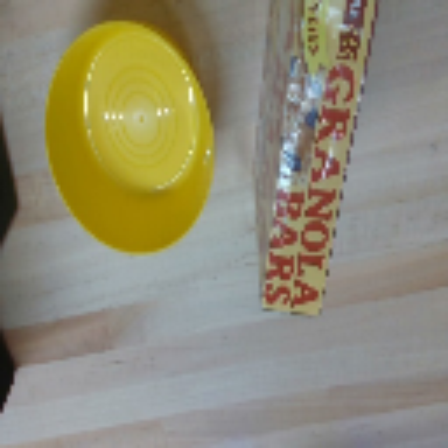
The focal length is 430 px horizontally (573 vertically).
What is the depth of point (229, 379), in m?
0.429
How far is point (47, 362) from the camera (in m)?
0.421
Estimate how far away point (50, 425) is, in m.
0.452
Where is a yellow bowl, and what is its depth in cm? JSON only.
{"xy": [131, 134], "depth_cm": 33.4}
